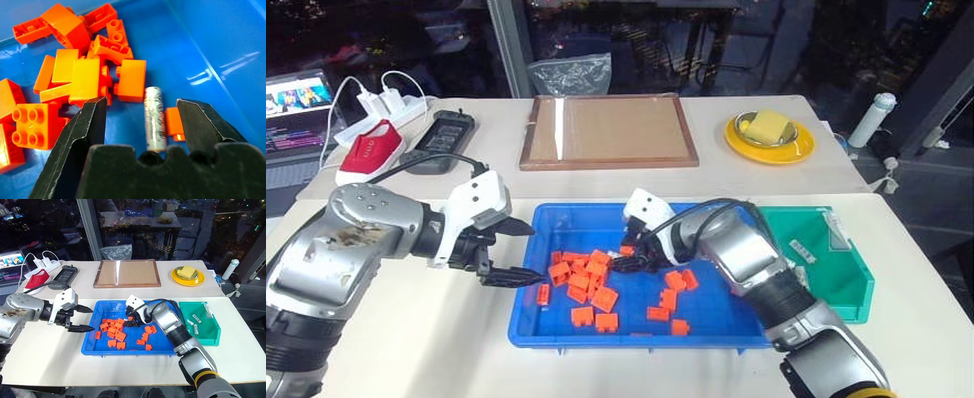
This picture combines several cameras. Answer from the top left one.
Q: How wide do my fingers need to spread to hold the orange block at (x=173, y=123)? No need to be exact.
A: 1 cm
